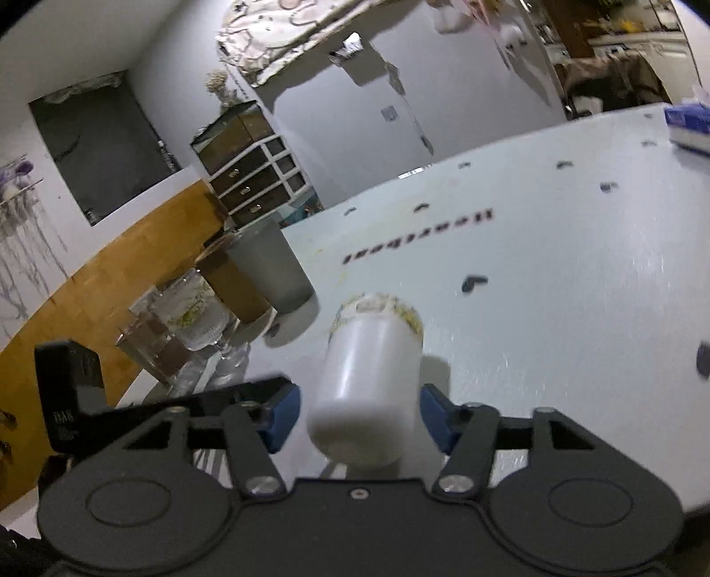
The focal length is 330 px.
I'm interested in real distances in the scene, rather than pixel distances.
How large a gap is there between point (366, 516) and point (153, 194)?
166.4 cm

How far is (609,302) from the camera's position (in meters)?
0.180

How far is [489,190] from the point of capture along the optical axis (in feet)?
1.366

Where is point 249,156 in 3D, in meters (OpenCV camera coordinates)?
(-0.449, -0.604, 1.157)

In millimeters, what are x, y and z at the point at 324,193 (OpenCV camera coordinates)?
(-171, -518, 1428)

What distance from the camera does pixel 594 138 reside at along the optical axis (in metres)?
0.391

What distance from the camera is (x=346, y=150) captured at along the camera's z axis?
4.165ft

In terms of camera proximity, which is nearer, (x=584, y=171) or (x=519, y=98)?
(x=584, y=171)

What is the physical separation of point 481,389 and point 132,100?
6.875ft

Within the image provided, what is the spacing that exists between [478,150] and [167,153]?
160.3 cm

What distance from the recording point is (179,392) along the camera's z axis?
1.340 ft

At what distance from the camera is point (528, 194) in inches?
13.95

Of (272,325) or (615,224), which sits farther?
(272,325)

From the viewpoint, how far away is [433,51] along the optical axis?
0.910m

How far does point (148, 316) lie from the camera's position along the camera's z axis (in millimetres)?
361

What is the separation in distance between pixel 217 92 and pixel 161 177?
56.7 centimetres

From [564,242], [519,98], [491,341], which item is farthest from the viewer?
[519,98]

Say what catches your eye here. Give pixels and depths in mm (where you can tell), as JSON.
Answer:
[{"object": "white cup", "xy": [370, 377]}, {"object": "white table", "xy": [554, 302], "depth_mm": 211}]
